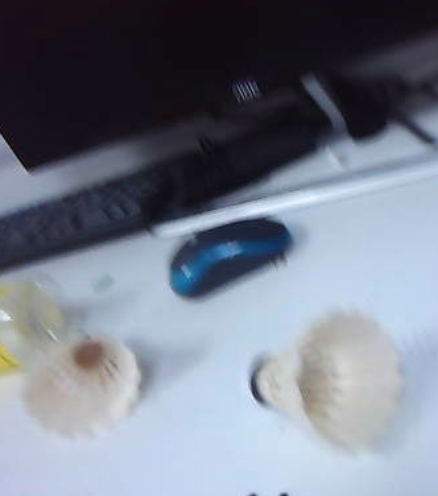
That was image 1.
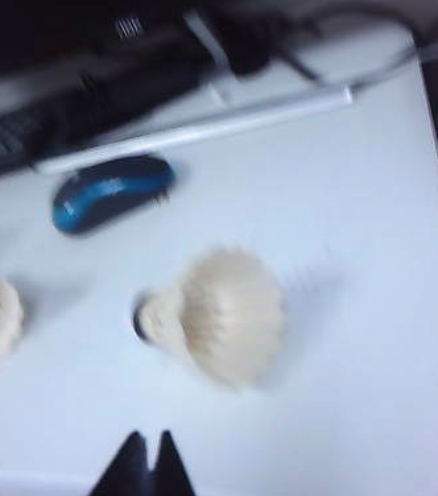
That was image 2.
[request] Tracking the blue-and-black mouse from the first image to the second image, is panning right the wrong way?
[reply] Yes
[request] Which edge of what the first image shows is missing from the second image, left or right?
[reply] Left
